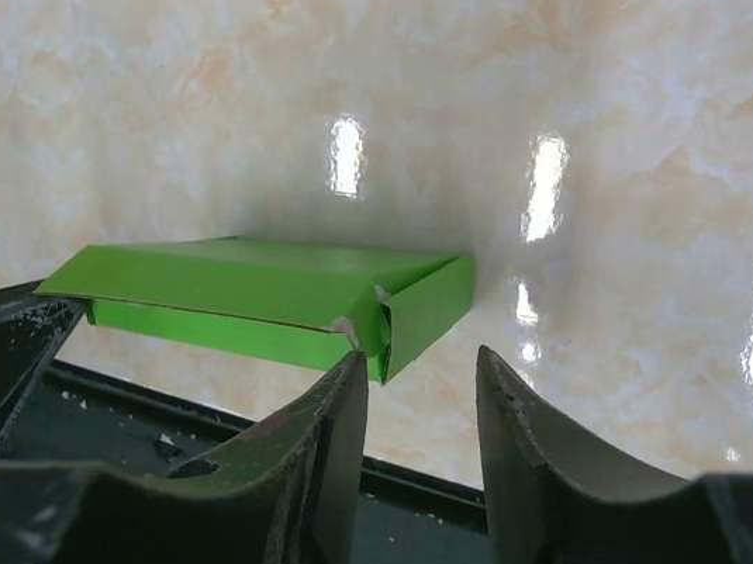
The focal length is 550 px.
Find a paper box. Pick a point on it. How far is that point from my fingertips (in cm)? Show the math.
Where the fingertips would meet: pixel (422, 360), depth ~ 14.9 cm
Paper box: pixel (275, 301), depth ~ 16.1 cm
Ahead = object depth - fingertip depth = 16.1 - 14.9 = 1.2 cm
Right of the fingertips ~ -4.3 cm
Down from the fingertips ~ -1.6 cm
Distance = sqrt(ahead**2 + right**2 + down**2) = sqrt(1.2**2 + (-4.3)**2 + (-1.6)**2) = 4.7 cm
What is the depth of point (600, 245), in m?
0.214
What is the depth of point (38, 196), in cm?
32.1
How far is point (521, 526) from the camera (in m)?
0.076
